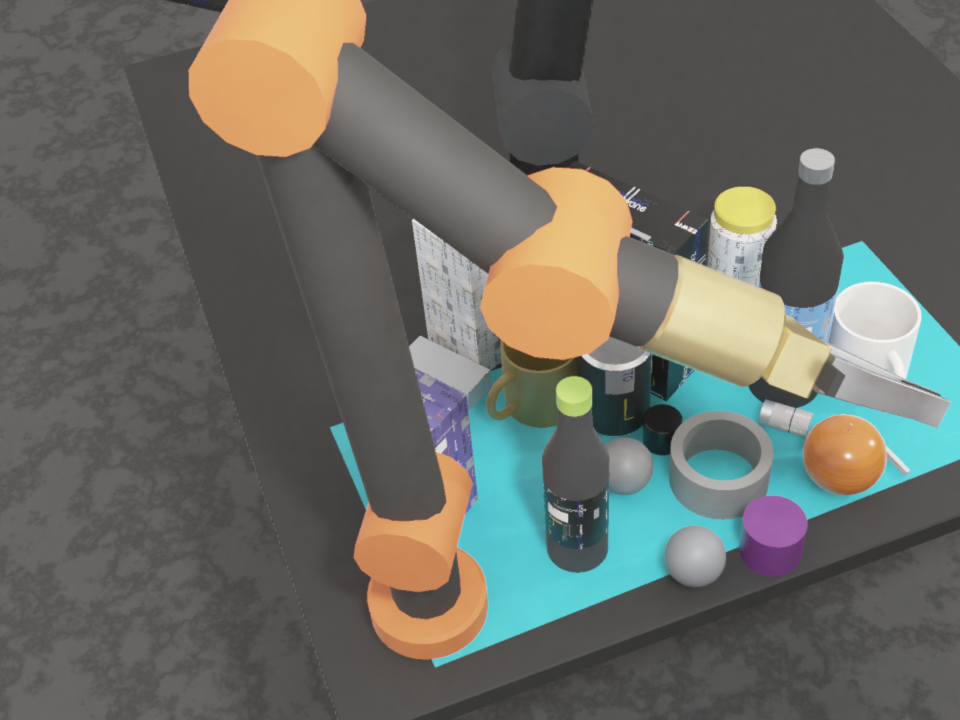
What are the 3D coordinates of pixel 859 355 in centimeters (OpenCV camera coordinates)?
(38.0, -0.5, 134.1)

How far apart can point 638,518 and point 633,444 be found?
0.241 ft

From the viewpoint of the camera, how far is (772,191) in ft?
5.33

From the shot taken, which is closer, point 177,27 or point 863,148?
point 863,148

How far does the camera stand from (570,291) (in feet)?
2.67

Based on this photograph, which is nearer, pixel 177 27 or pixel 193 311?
pixel 193 311

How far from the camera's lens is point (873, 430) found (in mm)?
1283

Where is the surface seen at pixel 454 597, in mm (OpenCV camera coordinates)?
(-23, 215, 1211)

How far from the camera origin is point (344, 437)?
140.7cm

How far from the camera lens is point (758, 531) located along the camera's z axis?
1235 mm

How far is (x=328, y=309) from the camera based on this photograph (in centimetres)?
92.4

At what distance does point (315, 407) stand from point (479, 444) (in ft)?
0.61

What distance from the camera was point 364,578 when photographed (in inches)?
50.67

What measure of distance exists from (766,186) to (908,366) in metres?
0.35

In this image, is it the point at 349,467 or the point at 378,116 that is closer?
the point at 378,116

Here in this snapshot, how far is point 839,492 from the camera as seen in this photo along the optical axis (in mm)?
1287

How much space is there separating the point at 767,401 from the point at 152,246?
1.54 m
